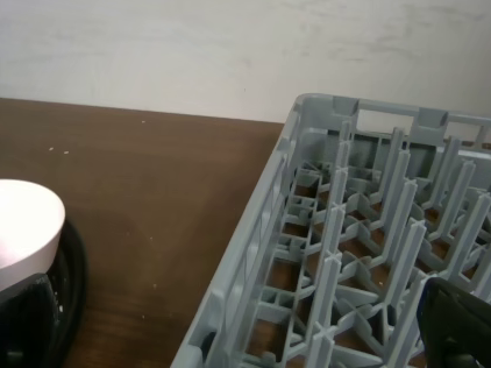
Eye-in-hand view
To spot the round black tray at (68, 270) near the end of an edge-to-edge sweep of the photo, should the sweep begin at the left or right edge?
right

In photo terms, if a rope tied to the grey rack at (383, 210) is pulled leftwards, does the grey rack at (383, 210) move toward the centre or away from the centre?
toward the centre

